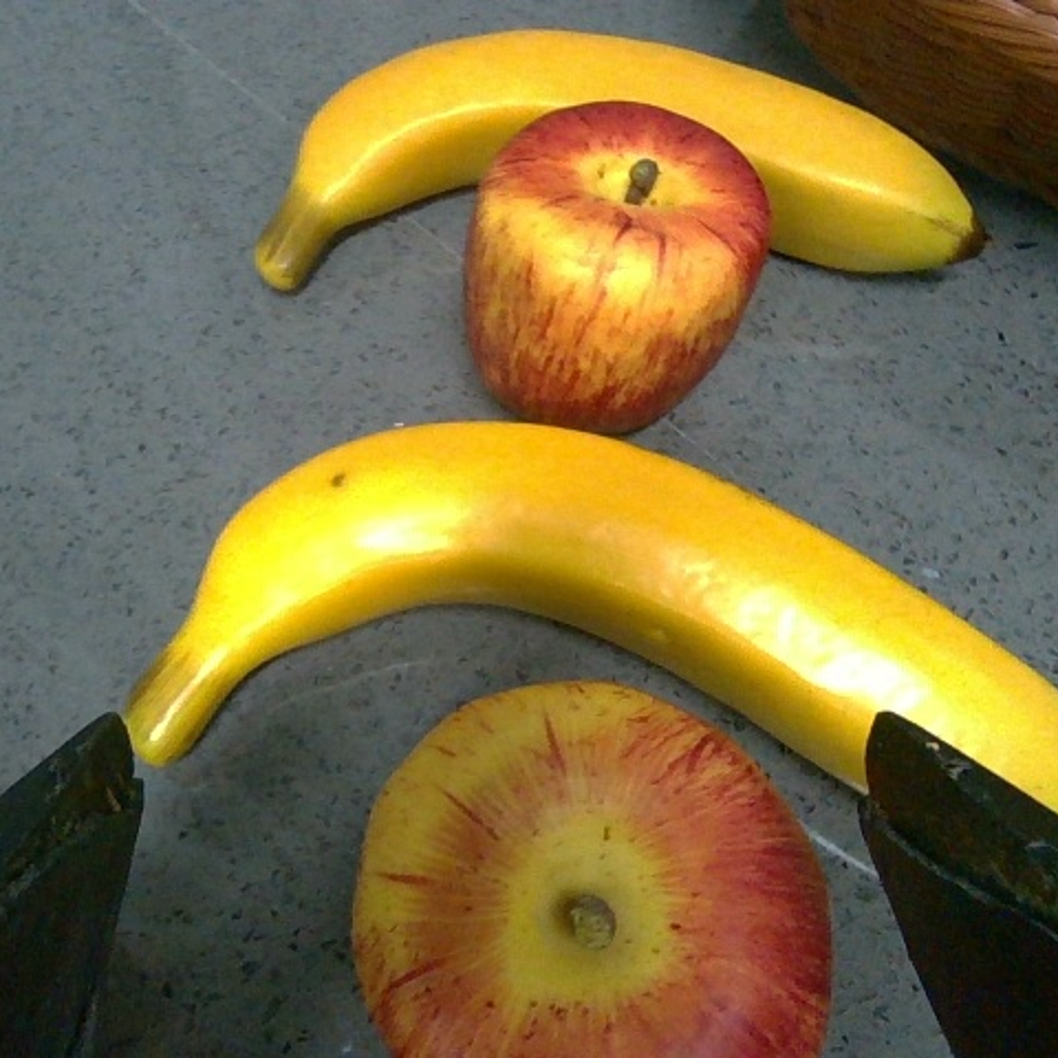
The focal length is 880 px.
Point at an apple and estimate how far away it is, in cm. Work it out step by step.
Position in the image: (591, 882)
Edges: (360, 869), (821, 869)
Size in the image = 821 - 360 = 461 px
Actual size ~ 6.6 cm
Distance from the camera = focal length * actual size / size in the image = 880 * 6.6 / 461 = 12.6 cm
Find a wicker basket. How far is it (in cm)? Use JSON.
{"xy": [999, 82], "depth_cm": 22.7}
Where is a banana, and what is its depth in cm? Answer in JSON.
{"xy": [860, 199], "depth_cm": 22.9}
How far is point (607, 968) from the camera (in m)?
0.12
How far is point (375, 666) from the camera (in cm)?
20.3
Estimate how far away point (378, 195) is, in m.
0.26
